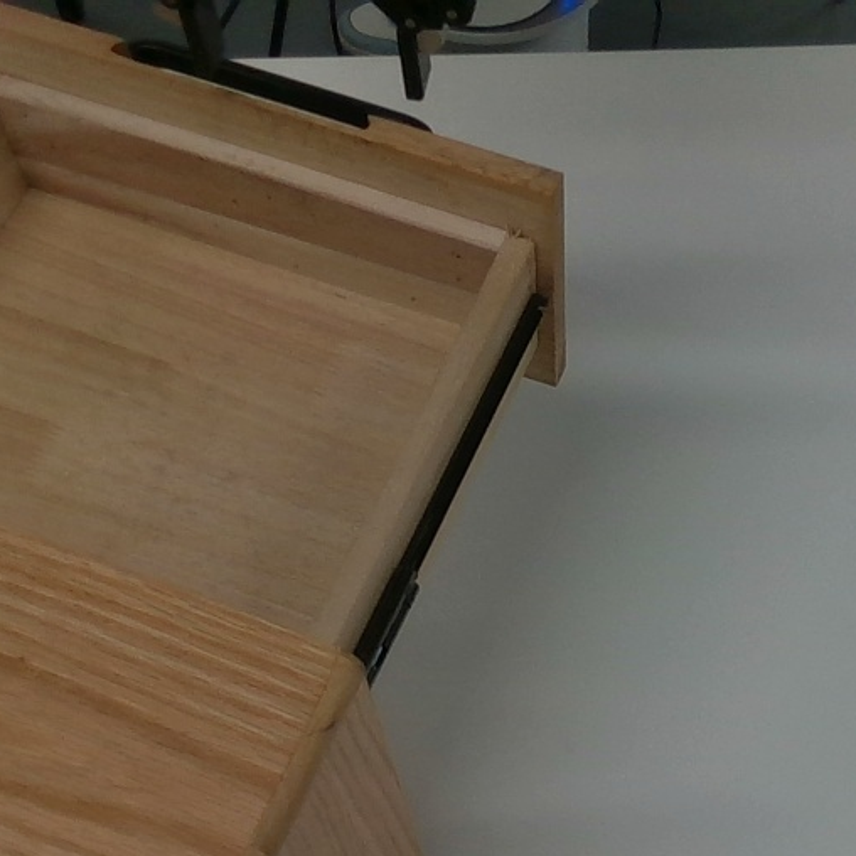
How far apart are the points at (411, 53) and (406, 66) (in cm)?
0.6
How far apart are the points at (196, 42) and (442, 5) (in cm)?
11.6
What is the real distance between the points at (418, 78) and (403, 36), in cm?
2.7
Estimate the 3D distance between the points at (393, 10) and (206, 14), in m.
0.092
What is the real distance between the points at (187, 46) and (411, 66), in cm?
10.0
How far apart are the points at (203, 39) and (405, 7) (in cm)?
9.7
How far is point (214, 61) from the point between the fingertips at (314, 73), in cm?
4.3
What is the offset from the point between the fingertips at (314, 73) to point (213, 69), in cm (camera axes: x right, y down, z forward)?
-4.3, 0.0, -0.4
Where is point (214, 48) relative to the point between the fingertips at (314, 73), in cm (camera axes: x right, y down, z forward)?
-4.3, -0.9, -0.4
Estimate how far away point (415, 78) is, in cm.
64.4
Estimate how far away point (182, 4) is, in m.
0.621
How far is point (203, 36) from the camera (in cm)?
64.0
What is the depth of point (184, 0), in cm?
62.0
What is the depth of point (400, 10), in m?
0.609
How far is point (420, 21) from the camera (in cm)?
61.2
